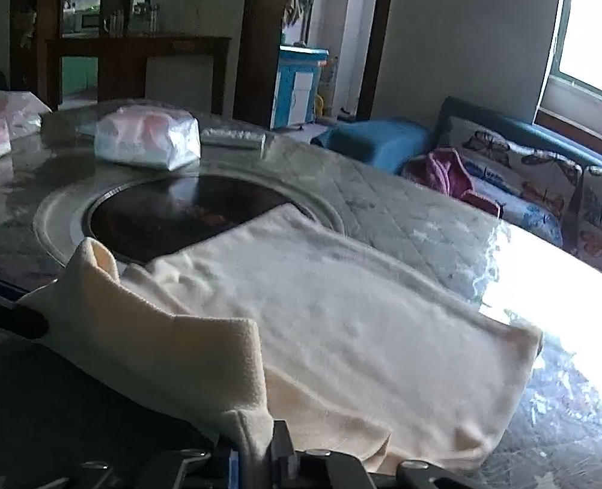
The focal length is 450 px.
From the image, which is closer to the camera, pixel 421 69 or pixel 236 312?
pixel 236 312

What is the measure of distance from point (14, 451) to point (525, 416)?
0.32m

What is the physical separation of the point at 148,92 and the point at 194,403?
2.94 metres

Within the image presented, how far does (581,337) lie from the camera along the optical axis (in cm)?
37.1

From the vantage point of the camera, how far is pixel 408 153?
1.66m

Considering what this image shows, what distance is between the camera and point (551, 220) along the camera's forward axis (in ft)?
5.07

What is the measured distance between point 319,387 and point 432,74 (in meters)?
2.00

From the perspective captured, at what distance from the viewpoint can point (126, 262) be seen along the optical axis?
1.158 feet

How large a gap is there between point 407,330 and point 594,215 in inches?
64.17

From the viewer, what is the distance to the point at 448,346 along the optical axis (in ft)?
1.03

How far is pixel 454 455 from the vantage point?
0.22 meters

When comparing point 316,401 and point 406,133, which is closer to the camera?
point 316,401

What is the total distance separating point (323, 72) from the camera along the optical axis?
390.0 cm

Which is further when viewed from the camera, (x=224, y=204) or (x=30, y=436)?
(x=224, y=204)

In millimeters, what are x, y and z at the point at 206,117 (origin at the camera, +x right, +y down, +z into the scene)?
(-180, -259, 858)

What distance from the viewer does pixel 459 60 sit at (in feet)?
6.09

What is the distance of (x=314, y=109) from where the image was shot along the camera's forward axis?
12.372 feet

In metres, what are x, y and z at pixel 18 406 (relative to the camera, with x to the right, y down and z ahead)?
(-0.159, 0.086, 0.202)

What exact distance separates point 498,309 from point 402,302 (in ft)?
0.34

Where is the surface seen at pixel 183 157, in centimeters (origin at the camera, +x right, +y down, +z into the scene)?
(-14.8, -11.6, 55.9)

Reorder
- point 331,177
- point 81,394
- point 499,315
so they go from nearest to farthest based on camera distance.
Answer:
1. point 81,394
2. point 499,315
3. point 331,177

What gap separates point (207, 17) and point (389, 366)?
2662mm

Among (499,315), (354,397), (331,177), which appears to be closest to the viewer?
(354,397)
